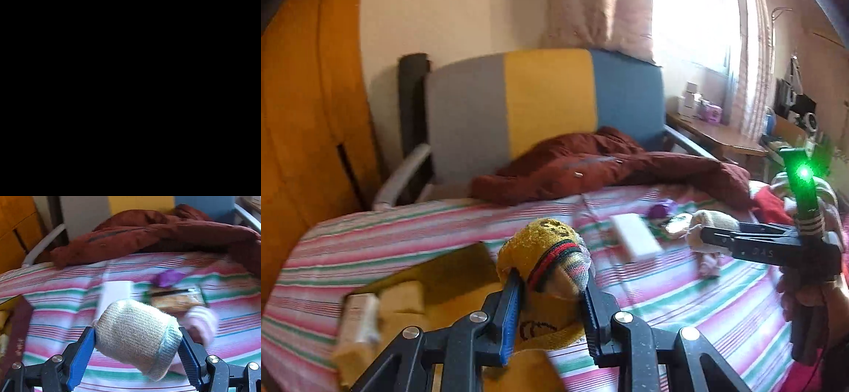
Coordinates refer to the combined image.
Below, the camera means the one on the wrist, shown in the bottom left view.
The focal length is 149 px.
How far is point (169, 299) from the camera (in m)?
0.25
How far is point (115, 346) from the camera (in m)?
0.11
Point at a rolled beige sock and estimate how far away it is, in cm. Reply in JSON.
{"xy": [138, 335], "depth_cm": 10.4}
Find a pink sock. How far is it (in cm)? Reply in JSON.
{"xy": [202, 321], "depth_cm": 17.8}
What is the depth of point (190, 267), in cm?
31.6
